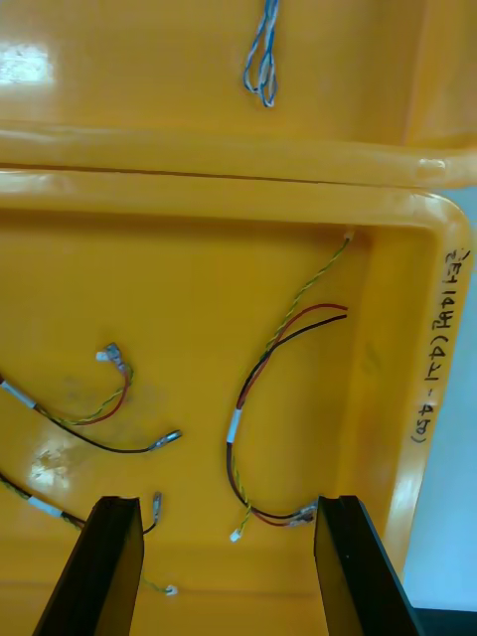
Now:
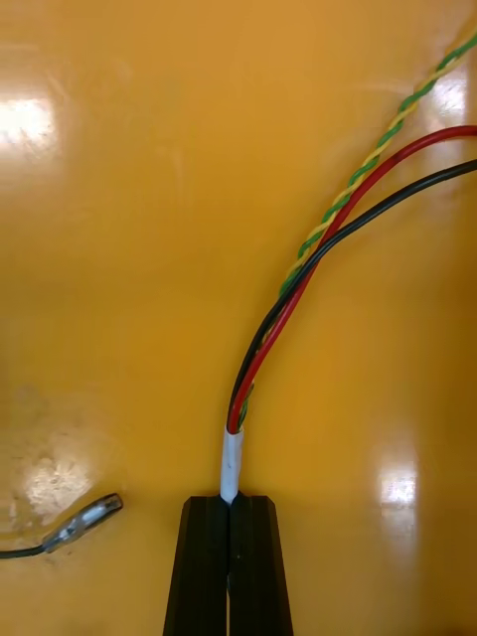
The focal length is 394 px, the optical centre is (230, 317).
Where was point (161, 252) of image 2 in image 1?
[209, 340]
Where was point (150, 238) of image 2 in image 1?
[205, 334]
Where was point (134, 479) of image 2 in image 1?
[188, 424]
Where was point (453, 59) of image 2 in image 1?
[315, 286]
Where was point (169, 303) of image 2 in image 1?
[210, 357]
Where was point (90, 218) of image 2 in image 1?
[184, 326]
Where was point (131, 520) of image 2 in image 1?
[184, 441]
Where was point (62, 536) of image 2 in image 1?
[157, 444]
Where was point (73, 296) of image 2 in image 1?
[174, 352]
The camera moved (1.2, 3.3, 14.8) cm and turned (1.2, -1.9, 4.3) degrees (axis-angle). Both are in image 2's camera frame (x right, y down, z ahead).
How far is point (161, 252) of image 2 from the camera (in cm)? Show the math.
Match in image 1: (209, 340)
Lens distortion: small
Corrected for the turn = (209, 340) rotated by (-1.2, 1.9, -4.3) degrees = (224, 349)
Shift in y = 349 - 252 = 97 px
Pixels from centre = 349 - 317 = 32 px
Depth = (focal length × move down - pixels from centre × move ahead) / shift = (394 × 3.3 - 32 × 14.8) / 97 = (1300.2 - 473.6) / 97 = 826.6 / 97 = 8.5 cm
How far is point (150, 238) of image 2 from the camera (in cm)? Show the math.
Match in image 1: (205, 334)
Lens distortion: small
Corrected for the turn = (205, 334) rotated by (-1.2, 1.9, -4.3) degrees = (220, 344)
Shift in y = 344 - 238 = 106 px
Pixels from centre = 344 - 317 = 27 px
Depth = (focal length × move down - pixels from centre × move ahead) / shift = (394 × 3.3 - 27 × 14.8) / 106 = (1300.2 - 399.6) / 106 = 900.6 / 106 = 8.5 cm
